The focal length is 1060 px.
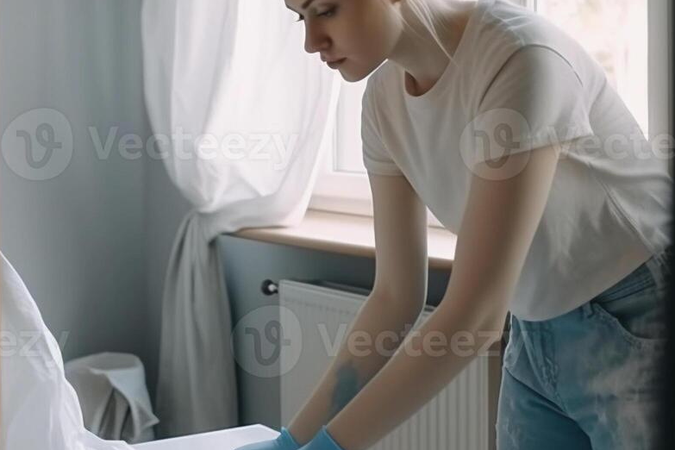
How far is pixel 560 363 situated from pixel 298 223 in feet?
4.70

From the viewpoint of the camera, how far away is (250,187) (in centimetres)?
264

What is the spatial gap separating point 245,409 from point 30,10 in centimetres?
120

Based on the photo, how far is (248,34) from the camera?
2.61m

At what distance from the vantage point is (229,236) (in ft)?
9.15

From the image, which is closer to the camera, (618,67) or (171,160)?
(618,67)

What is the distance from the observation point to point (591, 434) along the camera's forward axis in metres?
1.23

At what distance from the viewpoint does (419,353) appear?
1.08 metres

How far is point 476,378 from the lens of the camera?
1.98m

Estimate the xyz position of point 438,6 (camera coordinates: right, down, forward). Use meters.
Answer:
(0.12, -0.26, 1.27)

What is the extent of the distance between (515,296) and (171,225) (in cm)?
184

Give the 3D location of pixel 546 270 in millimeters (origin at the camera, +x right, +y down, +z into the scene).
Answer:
(236, 51, 1207)

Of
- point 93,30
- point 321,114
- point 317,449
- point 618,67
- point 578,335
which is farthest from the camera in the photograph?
point 93,30

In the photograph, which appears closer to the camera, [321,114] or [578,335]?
[578,335]

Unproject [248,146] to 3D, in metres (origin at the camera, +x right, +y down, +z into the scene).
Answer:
(-0.22, -0.19, 2.63)

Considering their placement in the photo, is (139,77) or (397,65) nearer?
(397,65)

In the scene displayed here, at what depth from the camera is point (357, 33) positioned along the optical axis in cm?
123

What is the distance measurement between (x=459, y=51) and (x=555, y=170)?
7.1 inches

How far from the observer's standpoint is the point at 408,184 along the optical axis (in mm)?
1362

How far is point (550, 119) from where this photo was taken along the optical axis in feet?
3.57

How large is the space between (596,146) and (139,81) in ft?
6.56

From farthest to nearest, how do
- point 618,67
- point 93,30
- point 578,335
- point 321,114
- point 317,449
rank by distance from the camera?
point 93,30
point 321,114
point 618,67
point 578,335
point 317,449

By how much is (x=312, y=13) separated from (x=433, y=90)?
0.55 feet
